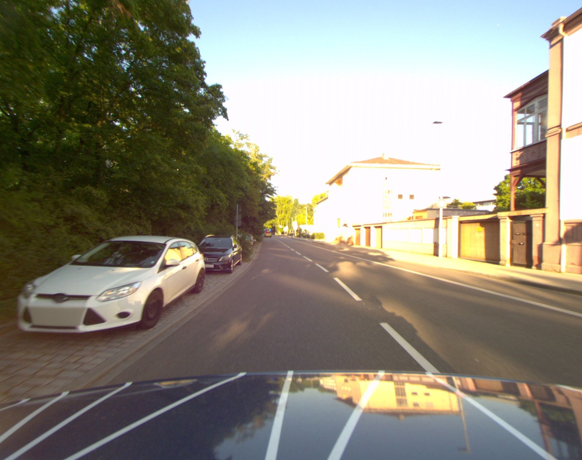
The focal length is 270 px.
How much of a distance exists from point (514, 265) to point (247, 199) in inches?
889

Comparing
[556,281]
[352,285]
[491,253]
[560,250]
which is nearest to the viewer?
[352,285]

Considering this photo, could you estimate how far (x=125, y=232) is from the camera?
8.46 metres

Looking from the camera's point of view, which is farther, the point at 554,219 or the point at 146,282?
the point at 554,219

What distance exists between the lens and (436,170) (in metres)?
36.5

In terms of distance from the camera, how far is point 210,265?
32.2 ft

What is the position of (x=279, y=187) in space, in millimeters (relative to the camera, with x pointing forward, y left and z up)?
(48890, 2150, 7668)

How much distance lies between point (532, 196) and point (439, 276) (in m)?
35.1

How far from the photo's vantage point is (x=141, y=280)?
4451 millimetres

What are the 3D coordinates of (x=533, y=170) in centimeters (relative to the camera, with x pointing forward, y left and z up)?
(1193, -1068, 261)

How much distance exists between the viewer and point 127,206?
30.8ft

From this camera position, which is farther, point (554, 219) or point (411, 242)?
point (411, 242)

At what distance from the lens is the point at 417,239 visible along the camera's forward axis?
66.4ft

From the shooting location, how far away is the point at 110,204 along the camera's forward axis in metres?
9.41

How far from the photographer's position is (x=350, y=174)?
36.0 metres

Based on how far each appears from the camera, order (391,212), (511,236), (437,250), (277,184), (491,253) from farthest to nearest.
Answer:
(277,184)
(391,212)
(437,250)
(491,253)
(511,236)

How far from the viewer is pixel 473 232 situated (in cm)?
1526

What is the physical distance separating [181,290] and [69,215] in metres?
4.06

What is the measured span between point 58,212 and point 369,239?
2794 cm

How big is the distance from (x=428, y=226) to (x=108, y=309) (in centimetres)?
1937

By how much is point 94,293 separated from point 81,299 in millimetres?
178

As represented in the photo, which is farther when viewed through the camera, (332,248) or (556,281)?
(332,248)

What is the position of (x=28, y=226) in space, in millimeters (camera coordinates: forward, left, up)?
(5226, 5111, 53)
